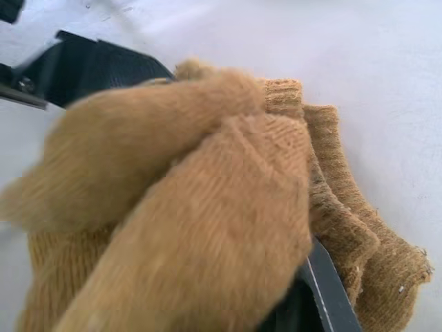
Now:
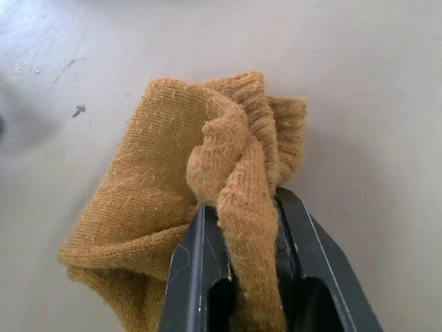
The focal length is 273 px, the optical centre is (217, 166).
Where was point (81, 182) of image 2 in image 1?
hidden
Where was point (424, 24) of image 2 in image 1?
out of view
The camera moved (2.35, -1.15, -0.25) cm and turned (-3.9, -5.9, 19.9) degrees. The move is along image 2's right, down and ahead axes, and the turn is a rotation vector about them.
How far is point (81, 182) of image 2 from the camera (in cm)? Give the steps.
In image 1: hidden, so can't triangulate
Depth: about 12.5 cm
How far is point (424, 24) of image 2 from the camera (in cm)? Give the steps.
In image 1: out of view, so can't triangulate
Depth: about 10.6 cm
